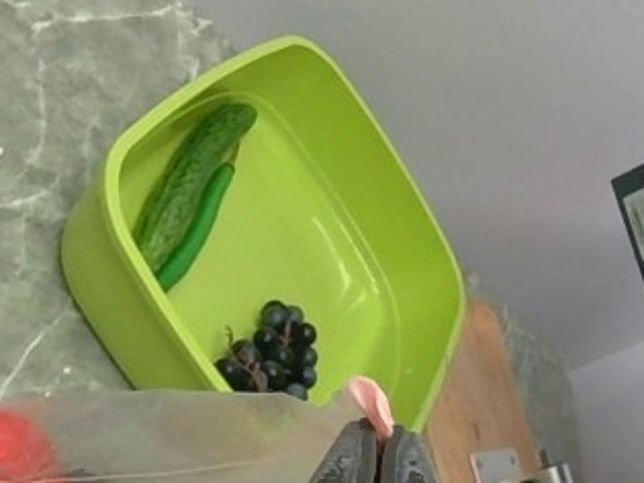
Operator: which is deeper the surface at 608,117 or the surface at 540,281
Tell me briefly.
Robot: That would be the surface at 540,281.
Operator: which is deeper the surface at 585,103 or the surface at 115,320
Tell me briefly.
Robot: That would be the surface at 585,103.
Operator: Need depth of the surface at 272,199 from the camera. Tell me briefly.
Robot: The camera is 29.3 inches from the surface at 272,199.
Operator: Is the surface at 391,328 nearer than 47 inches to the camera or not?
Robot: Yes
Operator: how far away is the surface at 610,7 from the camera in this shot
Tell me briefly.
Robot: I'd estimate 29.5 inches.
